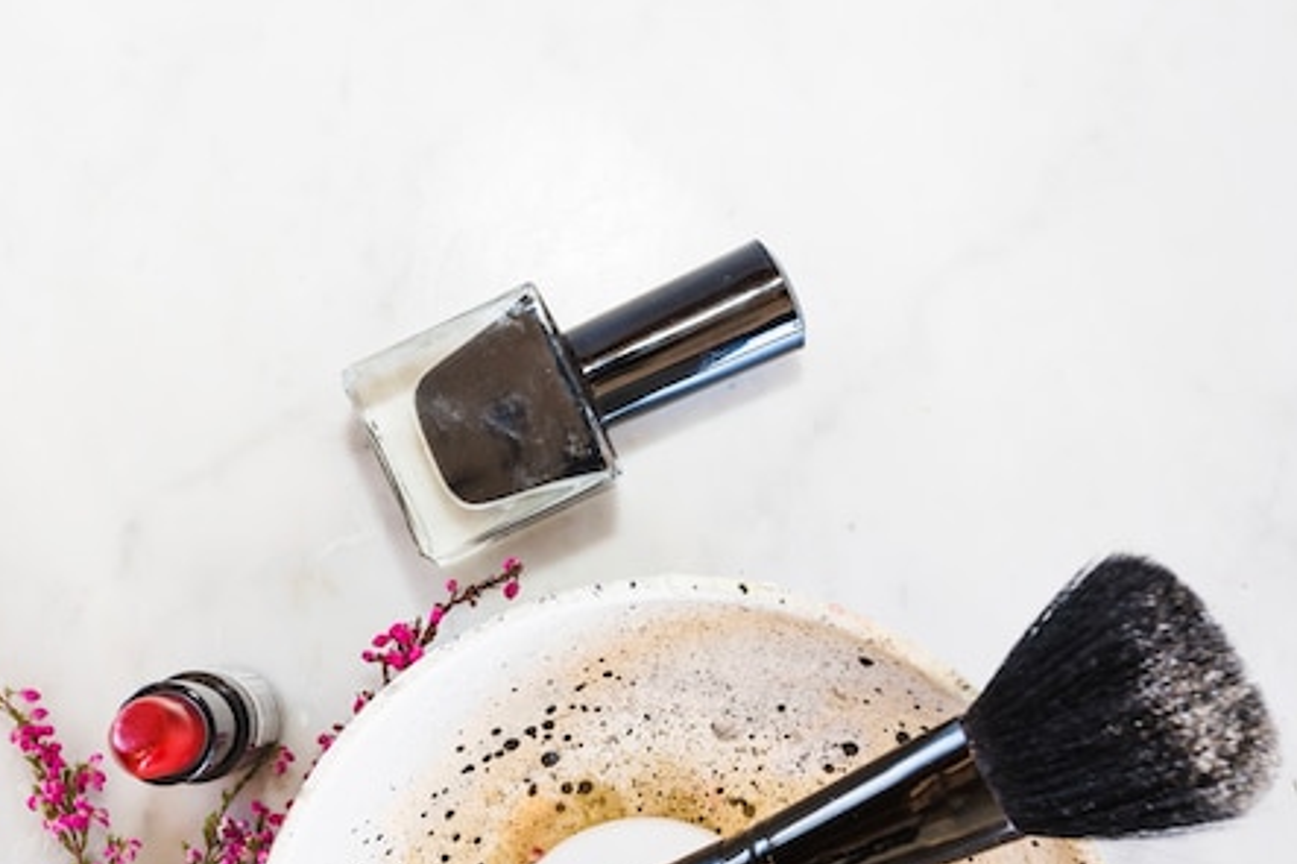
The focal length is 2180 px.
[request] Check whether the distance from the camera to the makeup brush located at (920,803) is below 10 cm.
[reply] Nope
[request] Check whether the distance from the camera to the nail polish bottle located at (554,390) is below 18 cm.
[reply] Nope
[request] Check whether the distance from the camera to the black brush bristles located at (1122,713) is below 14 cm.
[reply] Nope
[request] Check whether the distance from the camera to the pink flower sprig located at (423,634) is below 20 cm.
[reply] Nope
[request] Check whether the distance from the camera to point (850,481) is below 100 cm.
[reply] Yep
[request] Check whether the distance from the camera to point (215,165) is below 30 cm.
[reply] Nope
